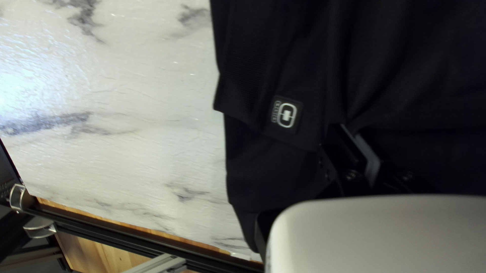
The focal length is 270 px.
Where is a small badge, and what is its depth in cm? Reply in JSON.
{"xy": [286, 106], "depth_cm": 18.1}
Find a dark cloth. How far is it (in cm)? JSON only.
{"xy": [377, 61], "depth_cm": 15.1}
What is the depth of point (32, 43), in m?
0.23
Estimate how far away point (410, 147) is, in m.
0.16
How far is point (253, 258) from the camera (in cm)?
30.0
